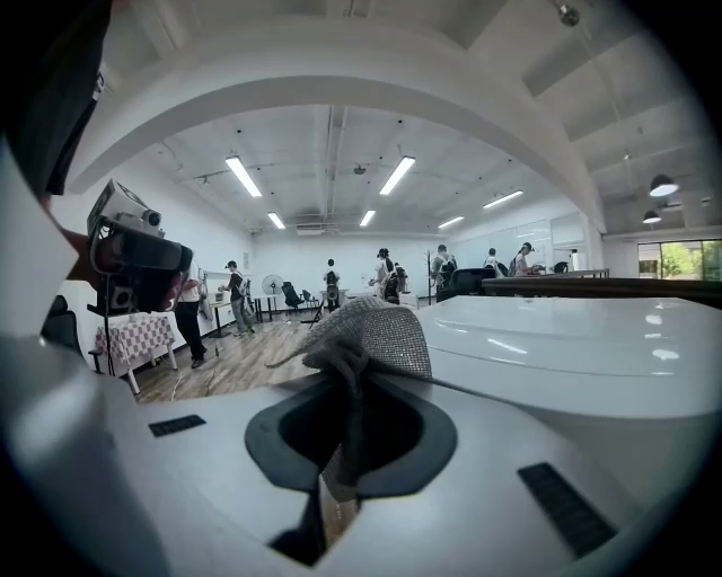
(1) Checking: how far is point x=263, y=274 from my camera right now? Roughly is fine. Spell it out.
Solution: Five hundred eighty-four centimetres
(2) Let me know whether point x=405, y=258 is farther from the camera than 1000 centimetres. True or false?
Solution: False
(3) Find the depth of point x=244, y=203. Roughly is fine. Spell it out.
Solution: Three hundred eighty-eight centimetres
